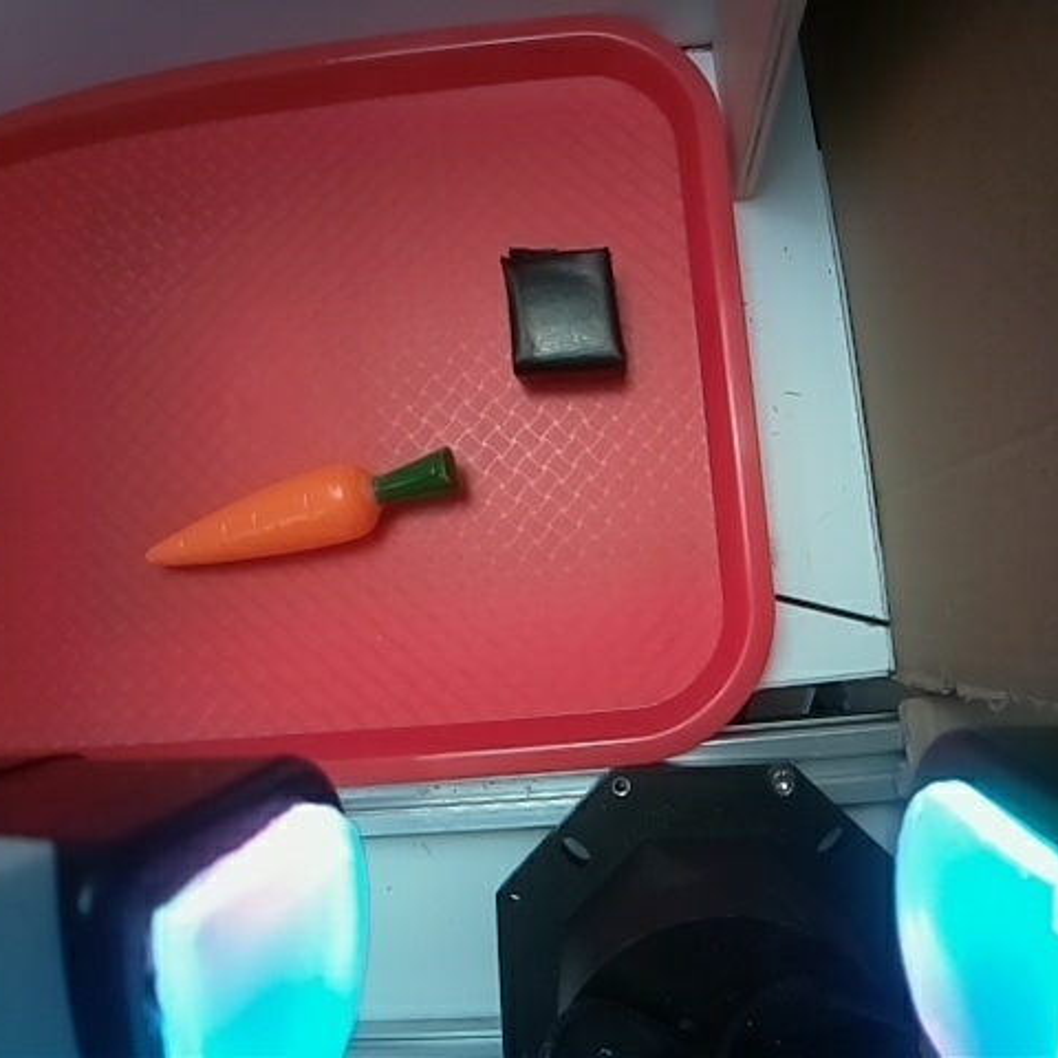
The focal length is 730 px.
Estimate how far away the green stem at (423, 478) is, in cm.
28.0
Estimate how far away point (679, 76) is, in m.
0.283
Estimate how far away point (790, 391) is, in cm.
28.6
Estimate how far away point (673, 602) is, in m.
0.285
